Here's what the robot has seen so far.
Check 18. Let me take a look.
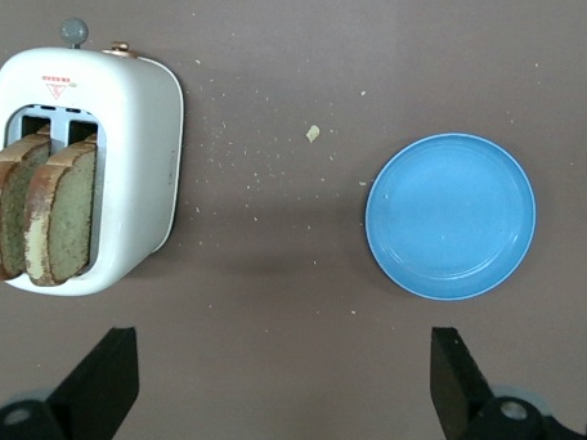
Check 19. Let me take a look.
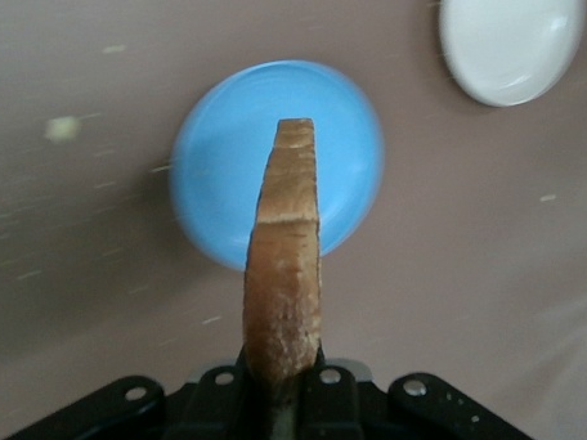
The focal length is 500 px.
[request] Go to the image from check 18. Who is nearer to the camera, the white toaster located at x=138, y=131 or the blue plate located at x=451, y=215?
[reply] The white toaster.
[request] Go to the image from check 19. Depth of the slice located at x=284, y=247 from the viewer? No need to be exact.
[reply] Around 128 millimetres.
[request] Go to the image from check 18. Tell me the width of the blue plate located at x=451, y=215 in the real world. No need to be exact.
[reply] Around 199 millimetres.
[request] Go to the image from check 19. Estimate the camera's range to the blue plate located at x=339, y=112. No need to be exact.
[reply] Around 490 millimetres.
